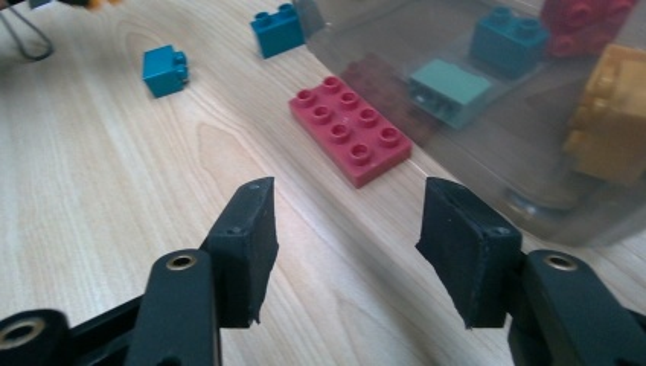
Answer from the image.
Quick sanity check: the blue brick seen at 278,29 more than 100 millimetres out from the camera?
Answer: Yep.
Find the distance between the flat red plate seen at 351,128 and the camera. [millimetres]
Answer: 158 millimetres.
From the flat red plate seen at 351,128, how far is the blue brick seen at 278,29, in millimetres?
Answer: 95 millimetres.
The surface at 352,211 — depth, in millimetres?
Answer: 142 millimetres.
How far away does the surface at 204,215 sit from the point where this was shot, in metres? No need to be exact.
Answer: 0.15 metres.
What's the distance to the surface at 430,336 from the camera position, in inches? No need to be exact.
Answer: 4 inches.
